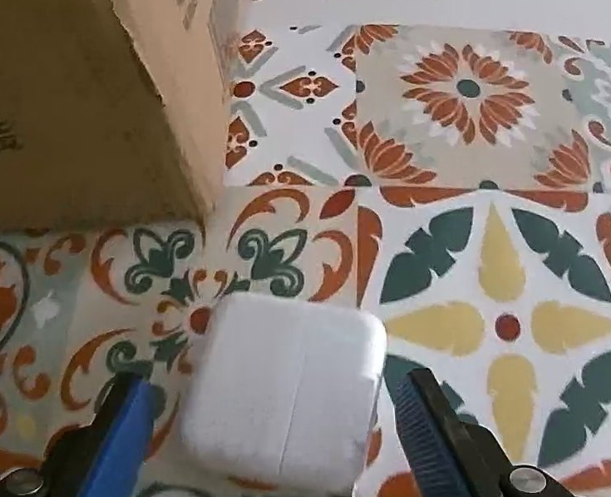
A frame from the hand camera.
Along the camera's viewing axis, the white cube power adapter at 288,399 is 0.106 m out.
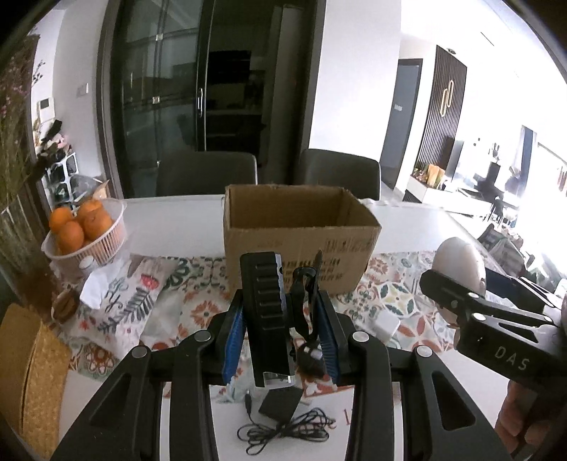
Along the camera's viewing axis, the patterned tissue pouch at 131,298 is 0.272 m out.
